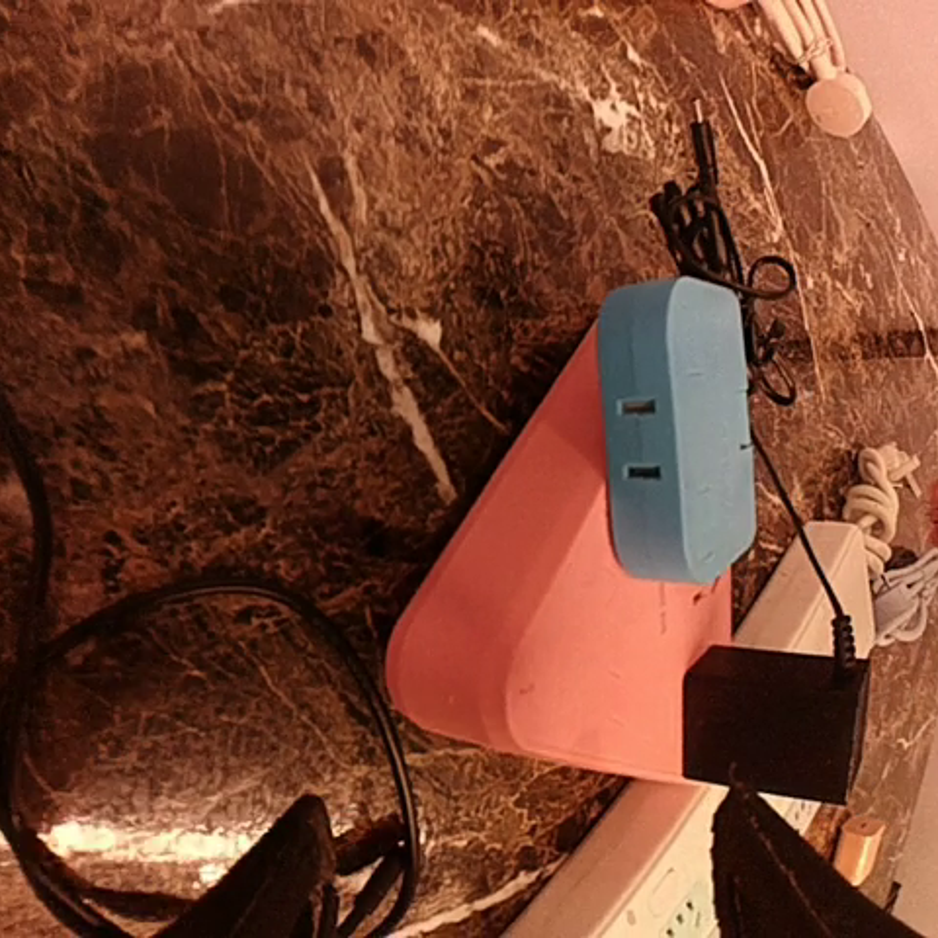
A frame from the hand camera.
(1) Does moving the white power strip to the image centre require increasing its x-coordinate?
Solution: No
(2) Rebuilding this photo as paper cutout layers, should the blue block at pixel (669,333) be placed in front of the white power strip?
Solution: Yes
